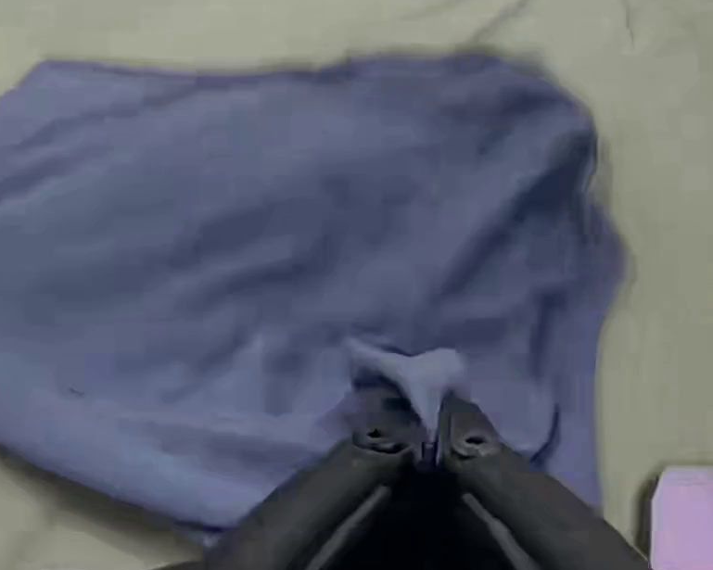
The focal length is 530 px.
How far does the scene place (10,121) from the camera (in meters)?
0.472

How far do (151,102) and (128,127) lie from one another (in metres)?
0.049

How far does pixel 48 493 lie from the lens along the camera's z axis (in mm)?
224

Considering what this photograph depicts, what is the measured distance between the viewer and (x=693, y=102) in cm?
39.6

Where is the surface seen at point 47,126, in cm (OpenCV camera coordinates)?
(-30.8, -13.7, 45.1)

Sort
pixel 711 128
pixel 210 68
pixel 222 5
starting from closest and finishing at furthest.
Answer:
pixel 711 128, pixel 210 68, pixel 222 5

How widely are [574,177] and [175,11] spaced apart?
63.4 centimetres

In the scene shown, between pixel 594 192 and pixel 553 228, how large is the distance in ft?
0.217

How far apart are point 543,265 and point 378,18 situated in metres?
0.435

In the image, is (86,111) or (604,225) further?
(86,111)

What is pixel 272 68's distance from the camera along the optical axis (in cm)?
49.5

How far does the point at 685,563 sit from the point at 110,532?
0.232 m

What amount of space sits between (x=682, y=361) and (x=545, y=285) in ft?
0.281

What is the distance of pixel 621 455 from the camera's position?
0.706 feet

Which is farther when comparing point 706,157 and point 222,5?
point 222,5

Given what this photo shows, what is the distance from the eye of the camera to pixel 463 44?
505 mm

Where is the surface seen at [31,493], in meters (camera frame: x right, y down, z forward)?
(-0.163, 0.110, 0.226)

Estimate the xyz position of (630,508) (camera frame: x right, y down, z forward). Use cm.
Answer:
(11.3, 10.3, 19.8)

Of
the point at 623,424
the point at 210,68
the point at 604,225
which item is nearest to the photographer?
the point at 623,424

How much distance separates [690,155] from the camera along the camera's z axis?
348 mm

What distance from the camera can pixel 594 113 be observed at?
397 millimetres

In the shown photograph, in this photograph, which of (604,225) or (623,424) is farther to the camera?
(604,225)

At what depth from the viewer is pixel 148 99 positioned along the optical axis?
0.459 m
